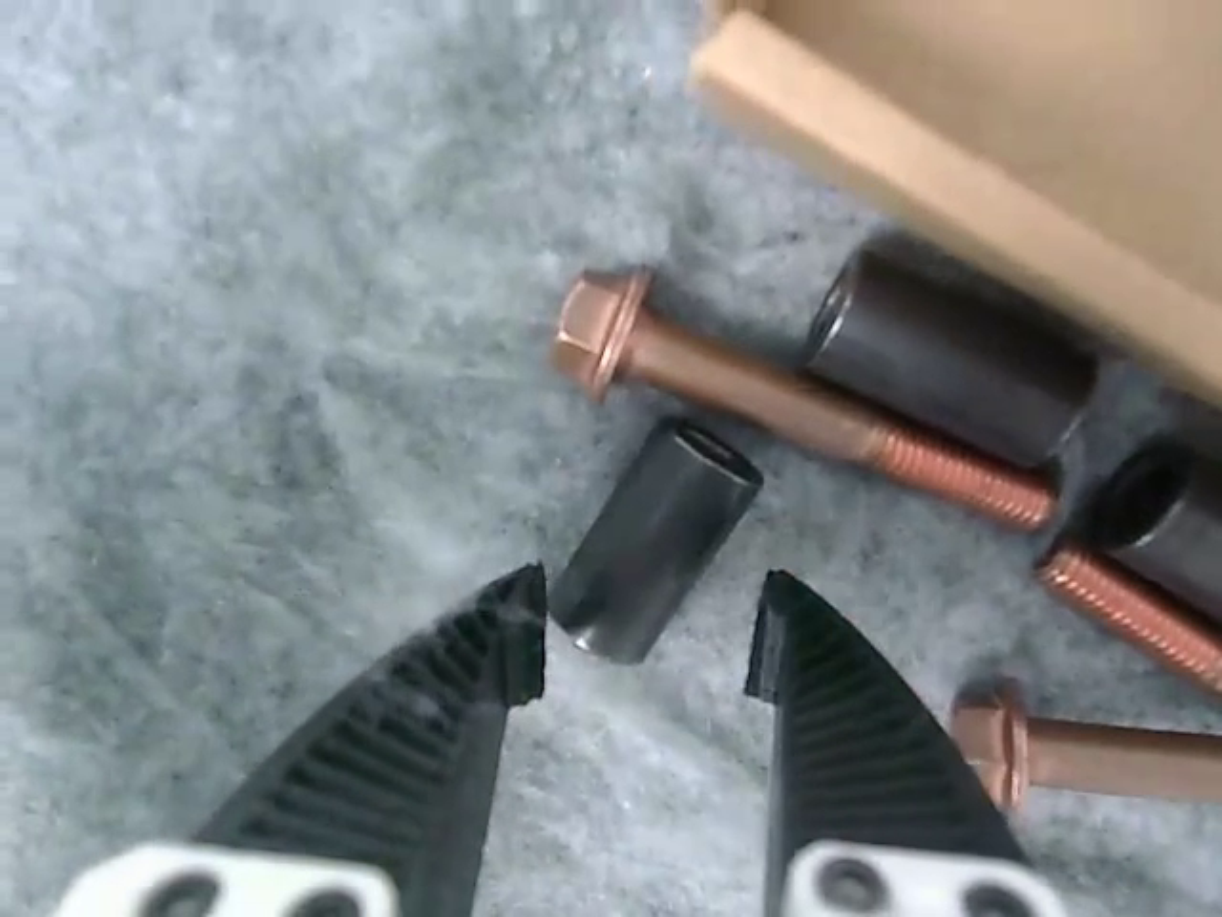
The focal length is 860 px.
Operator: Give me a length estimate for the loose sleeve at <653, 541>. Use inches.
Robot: 1.5 in.
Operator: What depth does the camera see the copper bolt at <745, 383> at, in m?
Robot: 0.123 m.
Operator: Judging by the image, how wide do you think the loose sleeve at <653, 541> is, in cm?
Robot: 1.7 cm.
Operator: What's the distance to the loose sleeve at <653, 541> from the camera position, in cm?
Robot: 12.5 cm.
